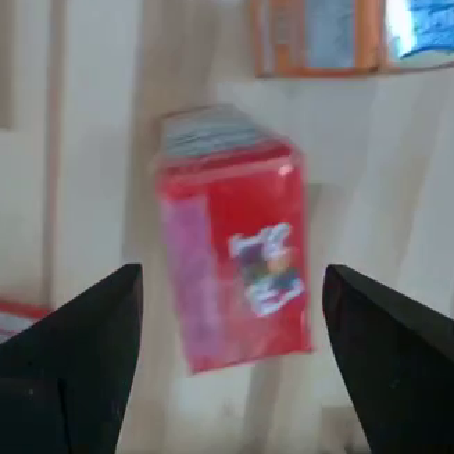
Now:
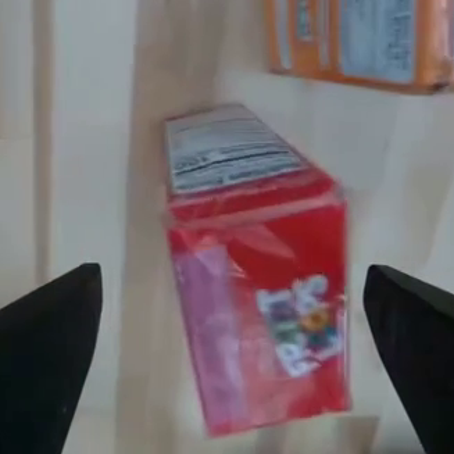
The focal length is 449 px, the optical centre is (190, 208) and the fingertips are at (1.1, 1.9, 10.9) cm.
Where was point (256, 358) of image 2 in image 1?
[230, 298]
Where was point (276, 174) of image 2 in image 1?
[250, 143]
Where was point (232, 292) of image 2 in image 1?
[210, 238]
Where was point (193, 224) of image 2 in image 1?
[178, 180]
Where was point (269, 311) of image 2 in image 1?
[240, 255]
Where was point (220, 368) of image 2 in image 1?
[199, 307]
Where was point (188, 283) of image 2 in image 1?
[172, 230]
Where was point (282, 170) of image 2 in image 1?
[255, 141]
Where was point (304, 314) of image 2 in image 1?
[271, 258]
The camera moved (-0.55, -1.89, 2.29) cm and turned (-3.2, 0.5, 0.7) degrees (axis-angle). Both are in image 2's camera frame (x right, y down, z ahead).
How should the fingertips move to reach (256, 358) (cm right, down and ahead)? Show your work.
Match in image 1: (230, 298)
Lens distortion: small
Corrected for the turn = (230, 298) rotated by (3.2, -0.5, -0.7) degrees = (227, 272)
Parallax in y = 272 − 358 = -86 px
Pixels from centre = 272 − 208 = 64 px
Depth = (focal length × move down − pixels from centre × move ahead) / parallax = (449 × (-1.89) − 64 × 2.29) / (-86) = (-848.61 − 146.56) / (-86) = -995.17 / (-86) = 11.6 cm
Right of the camera = (x − centre x) × depth / focal length = (256 − 190) × 11.6 / 449 = 1.7 cm
Down from the camera = (y − centre y) × depth / focal length = (358 − 208) × 11.6 / 449 = 3.9 cm
Offset = (right, down, depth) − fingertips = (1.7, 3.9, 11.6) − (1.1, 1.9, 10.9) = (0.6, 2.0, 0.7) cm
Between the fingers? no
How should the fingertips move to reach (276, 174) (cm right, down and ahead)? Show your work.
Match in image 1: (250, 143)
Lens distortion: small
Corrected for the turn = (250, 143) rotated by (3.2, -0.5, -0.7) degrees = (246, 117)
Parallax in y = 117 − 174 = -57 px
Pixels from centre = 117 − 208 = -91 px
Depth = (focal length × move down − pixels from centre × move ahead) / parallax = (449 × (-1.89) − (-91) × 2.29) / (-57) = (-848.61 − (-208.39)) / (-57) = -640.22 / (-57) = 11.2 cm
Right of the camera = (x − centre x) × depth / focal length = (276 − 190) × 11.2 / 449 = 2.1 cm
Down from the camera = (y − centre y) × depth / focal length = (174 − 208) × 11.2 / 449 = -0.8 cm
Offset = (right, down, depth) − fingertips = (2.1, -0.8, 11.2) − (1.1, 1.9, 10.9) = (1.0, -2.7, 0.3) cm
Between the fingers? no
